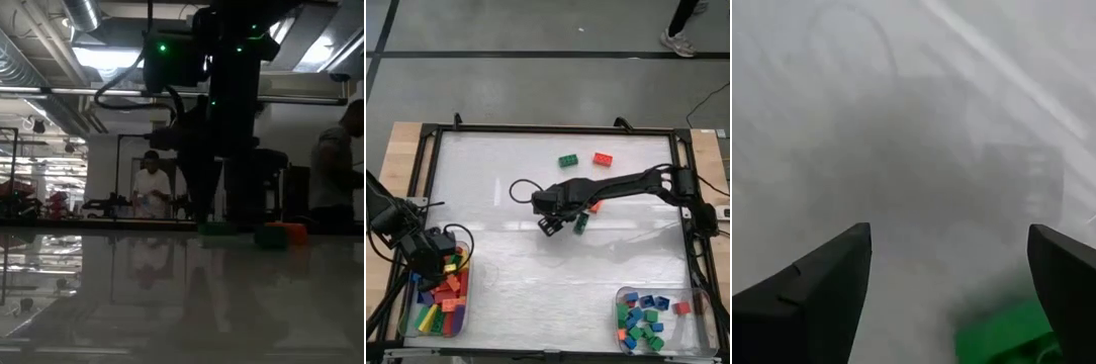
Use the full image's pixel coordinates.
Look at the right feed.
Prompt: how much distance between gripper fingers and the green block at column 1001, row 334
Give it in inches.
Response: 2 inches.

